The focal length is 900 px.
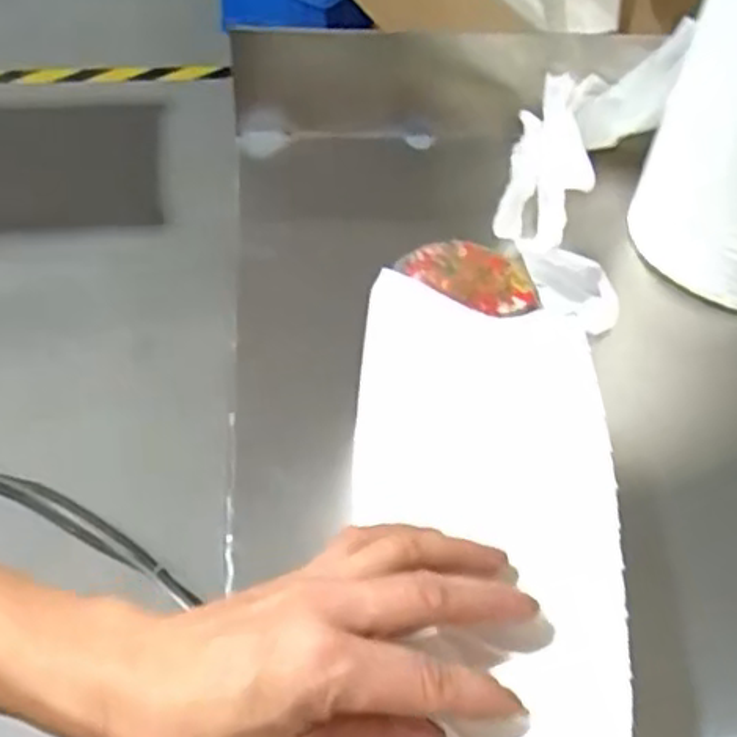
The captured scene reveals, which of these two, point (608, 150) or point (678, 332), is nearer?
point (678, 332)

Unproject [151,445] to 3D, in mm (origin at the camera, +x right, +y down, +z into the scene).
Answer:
(-412, 144, 1756)

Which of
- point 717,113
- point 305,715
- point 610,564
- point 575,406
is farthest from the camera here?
point 717,113

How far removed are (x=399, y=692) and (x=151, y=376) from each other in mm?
1510

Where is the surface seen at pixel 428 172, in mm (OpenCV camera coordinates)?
(53, -175, 784)

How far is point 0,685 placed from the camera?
0.32 metres

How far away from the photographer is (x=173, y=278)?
66.93 inches

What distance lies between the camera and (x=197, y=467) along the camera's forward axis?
5.784 feet

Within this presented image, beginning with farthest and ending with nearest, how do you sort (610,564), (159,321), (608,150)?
1. (159,321)
2. (608,150)
3. (610,564)

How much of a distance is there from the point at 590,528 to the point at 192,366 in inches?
55.85

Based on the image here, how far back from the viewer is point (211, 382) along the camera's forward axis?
1.74 metres

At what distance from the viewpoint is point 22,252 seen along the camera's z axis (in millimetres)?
1756

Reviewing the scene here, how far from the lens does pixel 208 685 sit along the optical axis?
0.31 metres

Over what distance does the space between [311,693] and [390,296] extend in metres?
0.24

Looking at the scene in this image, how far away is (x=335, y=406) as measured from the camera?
1041 mm

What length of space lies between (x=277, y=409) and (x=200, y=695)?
74.1 cm

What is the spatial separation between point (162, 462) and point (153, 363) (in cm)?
19.1

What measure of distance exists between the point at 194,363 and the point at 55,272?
316 millimetres

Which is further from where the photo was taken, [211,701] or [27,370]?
[27,370]

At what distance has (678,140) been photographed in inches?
24.13

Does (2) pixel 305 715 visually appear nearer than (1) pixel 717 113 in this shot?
Yes

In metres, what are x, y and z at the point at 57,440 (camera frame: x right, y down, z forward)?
(-0.593, 0.134, 1.769)

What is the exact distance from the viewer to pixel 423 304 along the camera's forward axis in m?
0.48
